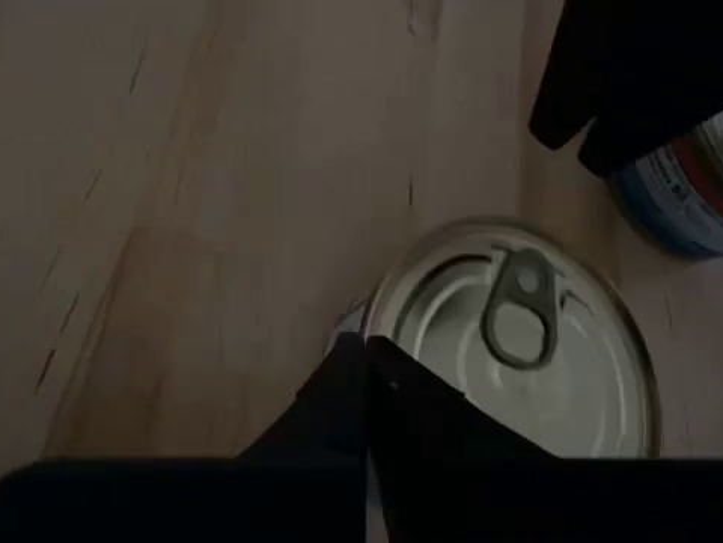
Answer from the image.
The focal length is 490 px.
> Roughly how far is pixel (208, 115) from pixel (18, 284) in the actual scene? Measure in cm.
About 7.3 cm.
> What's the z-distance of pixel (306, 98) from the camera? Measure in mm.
165 mm or so.
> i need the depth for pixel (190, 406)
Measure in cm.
The depth is 12.5 cm.
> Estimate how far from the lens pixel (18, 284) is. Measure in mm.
Depth: 117 mm.
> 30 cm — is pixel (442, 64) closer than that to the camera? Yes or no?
yes
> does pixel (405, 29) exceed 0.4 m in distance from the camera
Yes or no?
no
